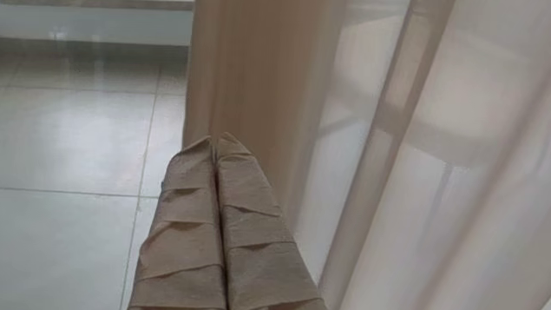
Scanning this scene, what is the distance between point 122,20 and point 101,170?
0.672 m

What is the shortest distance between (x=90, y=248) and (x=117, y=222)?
115 mm

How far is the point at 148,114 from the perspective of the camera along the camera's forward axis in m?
1.877

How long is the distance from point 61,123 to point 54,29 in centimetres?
46.5

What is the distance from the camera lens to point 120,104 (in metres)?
1.896

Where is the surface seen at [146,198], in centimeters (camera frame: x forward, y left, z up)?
(161.0, 38.0, -13.1)

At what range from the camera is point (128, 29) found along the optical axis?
2076mm

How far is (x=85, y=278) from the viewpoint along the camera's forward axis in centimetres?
138.1

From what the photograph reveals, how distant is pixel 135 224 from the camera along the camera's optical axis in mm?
1535

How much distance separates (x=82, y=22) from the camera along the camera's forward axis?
2039 mm

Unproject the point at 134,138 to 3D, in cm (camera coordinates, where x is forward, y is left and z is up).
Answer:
(178.6, 45.8, 5.0)

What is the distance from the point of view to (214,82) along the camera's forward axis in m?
0.446

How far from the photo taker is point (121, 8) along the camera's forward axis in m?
2.026

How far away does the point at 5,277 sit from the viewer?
1.345m

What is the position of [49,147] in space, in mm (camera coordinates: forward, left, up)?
(1708, 721, 24)
